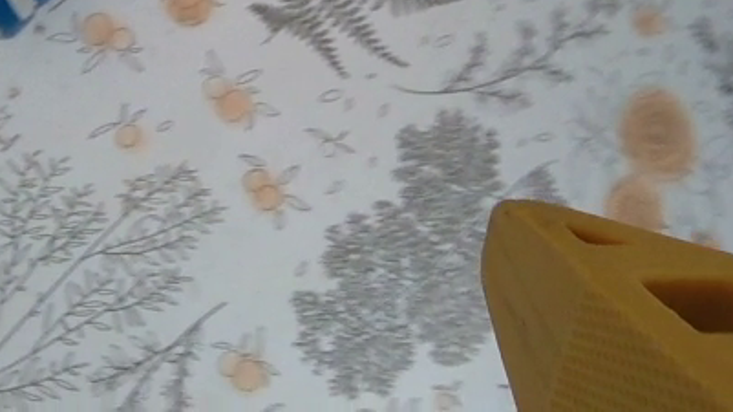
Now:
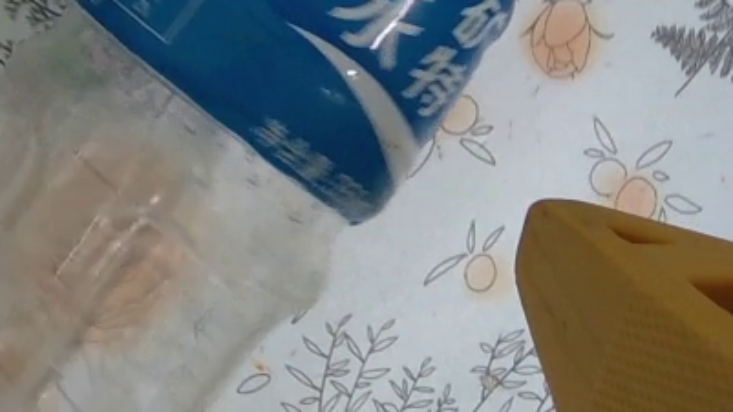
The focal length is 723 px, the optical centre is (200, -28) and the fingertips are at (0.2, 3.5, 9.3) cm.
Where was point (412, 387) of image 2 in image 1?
[76, 202]
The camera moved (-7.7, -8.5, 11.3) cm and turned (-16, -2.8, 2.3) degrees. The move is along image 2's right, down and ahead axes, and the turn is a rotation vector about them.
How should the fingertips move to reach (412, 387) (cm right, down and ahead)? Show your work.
In image 1: (76, 202)
Lens distortion: small
Without the rotation = (76, 202) rotated by (16, 2.8, -2.3) degrees = (122, -4)
Shift in y = -4 − 387 = -391 px
Pixels from centre = -4 − (-28) = 24 px
Depth = (focal length × move down − pixels from centre × move ahead) ÷ shift = (723 × (-8.5) − 24 × 11.3) ÷ (-391) = (-6145.5 − 271.2) ÷ (-391) = -6416.7 ÷ (-391) = 16.4 cm
Right of the camera = (x − centre x) × depth ÷ focal length = (412 − 200) × 16.4 ÷ 723 = 4.8 cm
Down from the camera = (y − centre y) × depth ÷ focal length = (387 − (-28)) × 16.4 ÷ 723 = 9.4 cm
From the fingertips = (right, down, depth) − fingertips = (4.8, 9.4, 16.4) − (0.2, 3.5, 9.3) = (4.6, 5.9, 7.1) cm
Between the fingers? no
